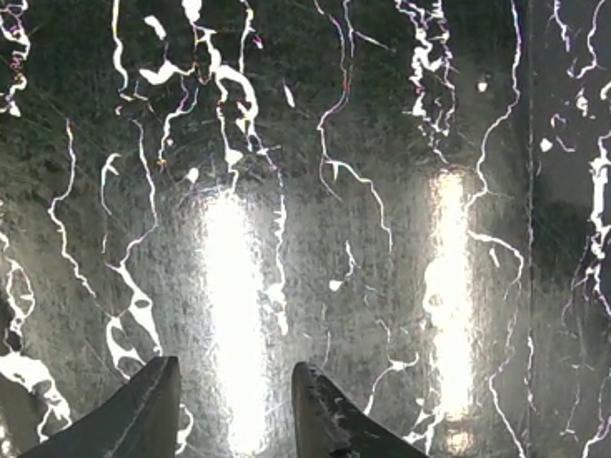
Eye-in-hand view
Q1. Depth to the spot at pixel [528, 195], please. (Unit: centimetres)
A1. around 36.2 cm

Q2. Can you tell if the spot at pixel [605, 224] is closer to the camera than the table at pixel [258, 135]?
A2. no

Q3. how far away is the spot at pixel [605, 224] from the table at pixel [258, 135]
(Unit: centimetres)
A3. around 20.4 cm

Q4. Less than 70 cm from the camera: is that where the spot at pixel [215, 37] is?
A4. yes

